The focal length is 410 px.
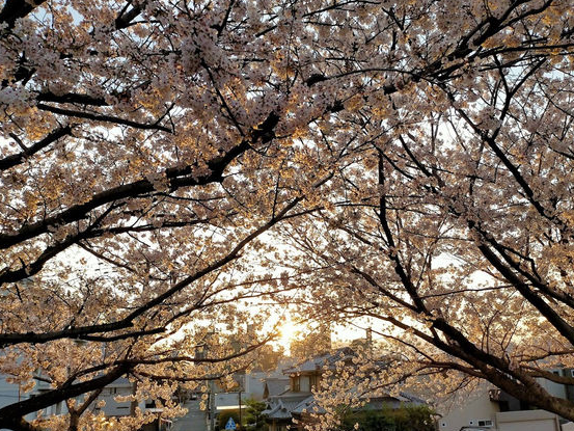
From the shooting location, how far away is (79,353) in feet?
23.9

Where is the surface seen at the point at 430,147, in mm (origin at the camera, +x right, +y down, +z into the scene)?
(2125, -998, 6047)

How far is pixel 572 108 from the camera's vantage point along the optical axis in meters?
5.73

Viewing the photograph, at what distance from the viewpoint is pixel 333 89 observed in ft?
9.41

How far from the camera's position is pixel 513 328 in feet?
23.0

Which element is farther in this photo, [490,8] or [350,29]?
[350,29]

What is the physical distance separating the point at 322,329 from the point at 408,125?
15.6 feet

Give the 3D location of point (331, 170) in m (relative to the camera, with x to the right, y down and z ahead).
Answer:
(0.47, -0.47, 4.32)

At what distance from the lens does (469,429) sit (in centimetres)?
2191

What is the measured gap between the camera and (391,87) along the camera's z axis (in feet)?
10.1

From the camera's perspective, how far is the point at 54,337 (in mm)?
3565

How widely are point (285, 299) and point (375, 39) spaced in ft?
13.2

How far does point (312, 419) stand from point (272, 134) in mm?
18140

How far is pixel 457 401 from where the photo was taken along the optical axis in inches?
631

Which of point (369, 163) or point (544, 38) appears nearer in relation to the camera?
point (544, 38)

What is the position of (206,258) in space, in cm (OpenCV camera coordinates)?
(-117, 62, 603)

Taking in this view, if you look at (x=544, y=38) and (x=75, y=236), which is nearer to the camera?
(x=544, y=38)

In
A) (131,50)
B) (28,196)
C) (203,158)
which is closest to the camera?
(131,50)

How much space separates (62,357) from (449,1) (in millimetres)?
6528

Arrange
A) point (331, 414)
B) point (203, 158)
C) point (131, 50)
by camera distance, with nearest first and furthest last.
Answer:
point (131, 50), point (203, 158), point (331, 414)

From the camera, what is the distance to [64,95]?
308cm

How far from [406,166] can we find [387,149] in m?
1.09

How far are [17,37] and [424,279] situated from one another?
653 centimetres
